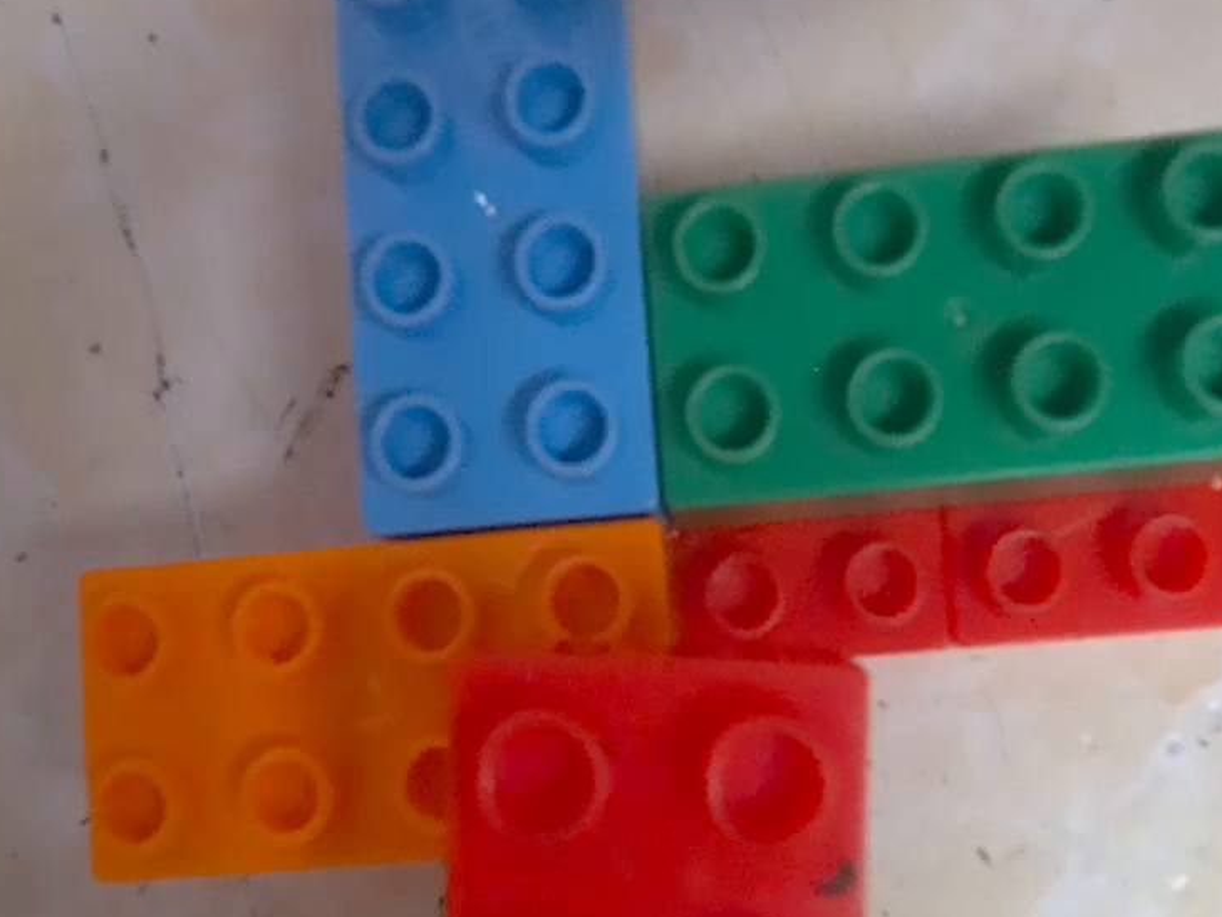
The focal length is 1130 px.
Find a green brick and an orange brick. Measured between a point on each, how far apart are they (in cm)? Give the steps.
Green brick: at (951, 329), depth ≈ 11.6 cm
Orange brick: at (270, 671), depth ≈ 11.7 cm
Difference across the image ≈ 7.7 cm
Depth difference = 11.7 - 11.6 = 0.1 cm
Distance = sqrt(difference across the image^2 + depth difference^2) = sqrt(7.7^2 + 0.1^2) = 7.7 cm
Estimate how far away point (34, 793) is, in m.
0.16
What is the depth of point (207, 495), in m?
0.16
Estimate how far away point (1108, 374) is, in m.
0.11
